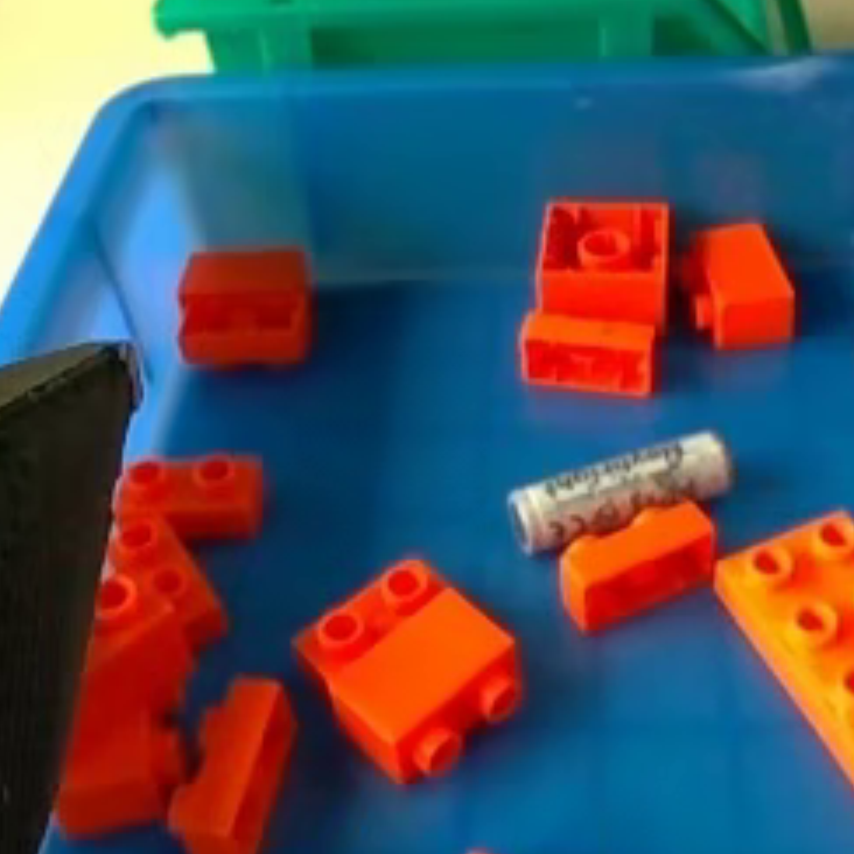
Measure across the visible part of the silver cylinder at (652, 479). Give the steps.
Actual span ≈ 4.6 cm
Opposite edges: (517, 524), (730, 455)
Span in pixels = √((730 - 517)² + (524 - 455)²) = 224 px
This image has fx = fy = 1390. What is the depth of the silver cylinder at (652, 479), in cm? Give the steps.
Distance = focal length × actual span / span in pixels = 1390 × 4.6 / 224 = 28.5 cm
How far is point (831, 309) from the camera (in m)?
0.34
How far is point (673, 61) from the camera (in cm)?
33.2
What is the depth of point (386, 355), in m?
0.34
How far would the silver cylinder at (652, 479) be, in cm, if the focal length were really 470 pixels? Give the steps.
Distance = focal length × actual span / span in pixels = 470 × 4.6 / 224 = 9.7 cm
